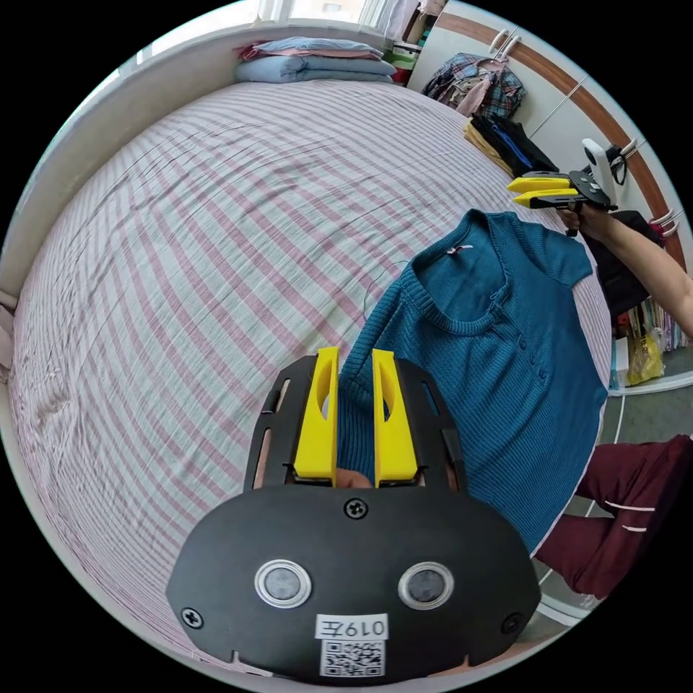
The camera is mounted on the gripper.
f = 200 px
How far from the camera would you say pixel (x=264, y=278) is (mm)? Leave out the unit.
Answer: 229
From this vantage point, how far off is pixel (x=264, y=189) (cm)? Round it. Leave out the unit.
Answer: 24
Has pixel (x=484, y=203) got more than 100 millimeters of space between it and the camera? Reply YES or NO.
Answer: YES
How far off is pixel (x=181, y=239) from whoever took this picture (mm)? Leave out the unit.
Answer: 209
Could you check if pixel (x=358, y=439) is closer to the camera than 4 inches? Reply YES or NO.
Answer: NO
